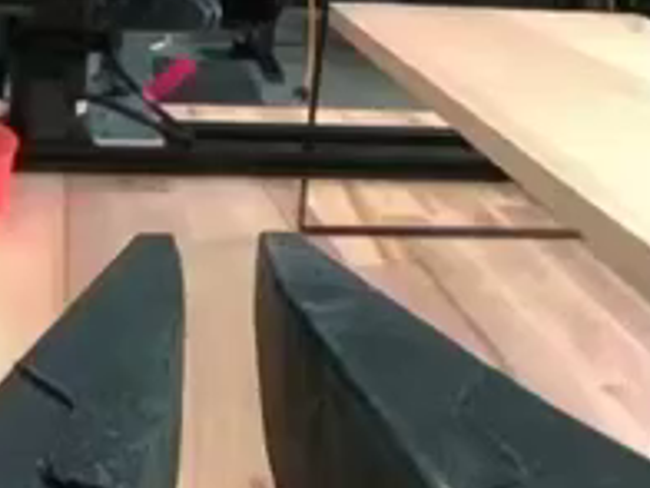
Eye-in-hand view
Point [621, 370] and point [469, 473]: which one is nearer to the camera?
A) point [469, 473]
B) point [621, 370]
A
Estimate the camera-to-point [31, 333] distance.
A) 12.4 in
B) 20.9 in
B
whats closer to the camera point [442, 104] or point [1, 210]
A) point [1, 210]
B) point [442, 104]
B
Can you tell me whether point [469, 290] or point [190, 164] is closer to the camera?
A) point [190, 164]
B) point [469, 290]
B
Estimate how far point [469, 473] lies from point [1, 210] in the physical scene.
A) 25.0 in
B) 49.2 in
A
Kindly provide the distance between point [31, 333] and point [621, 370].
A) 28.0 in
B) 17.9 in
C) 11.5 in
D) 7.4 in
C
